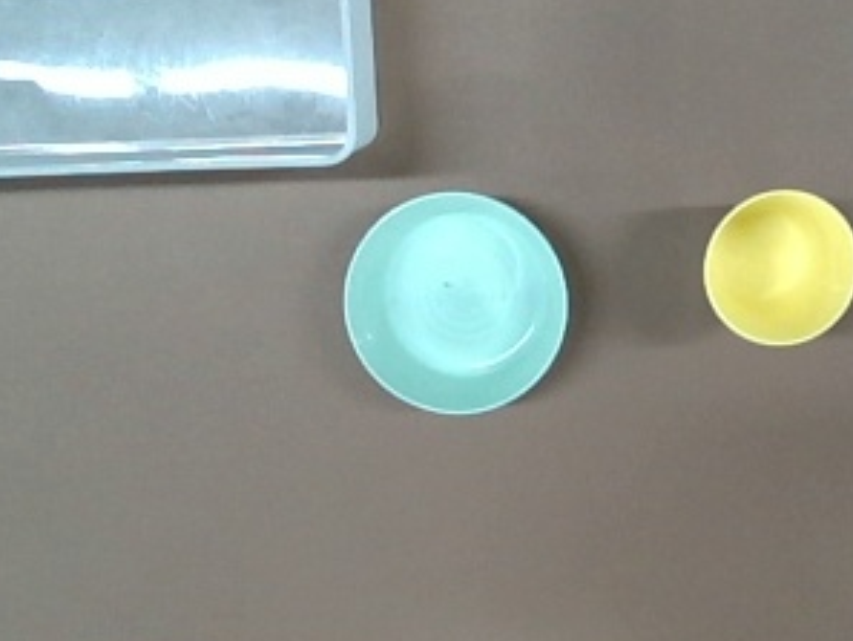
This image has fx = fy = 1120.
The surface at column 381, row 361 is 0.9 inches above the tabletop.
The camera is 24.7 inches above the tabletop.
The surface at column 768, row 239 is 0.7 inches above the tabletop.
